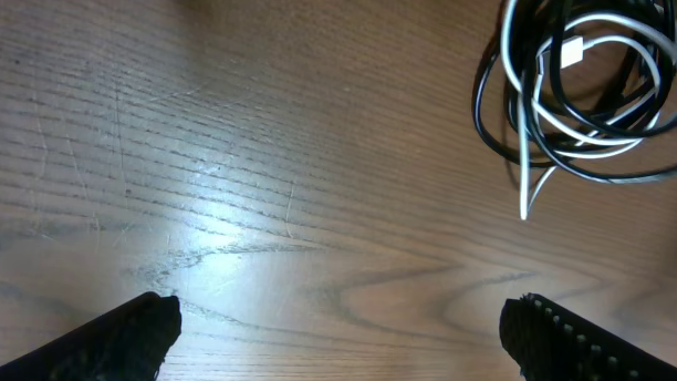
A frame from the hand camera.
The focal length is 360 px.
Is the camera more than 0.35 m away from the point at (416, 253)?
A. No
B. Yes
A
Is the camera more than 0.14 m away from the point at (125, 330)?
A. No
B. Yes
A
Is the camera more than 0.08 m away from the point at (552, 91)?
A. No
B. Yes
B
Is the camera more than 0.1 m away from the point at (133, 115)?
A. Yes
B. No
A
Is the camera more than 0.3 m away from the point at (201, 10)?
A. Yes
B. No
B
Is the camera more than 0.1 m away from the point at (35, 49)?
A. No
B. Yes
B
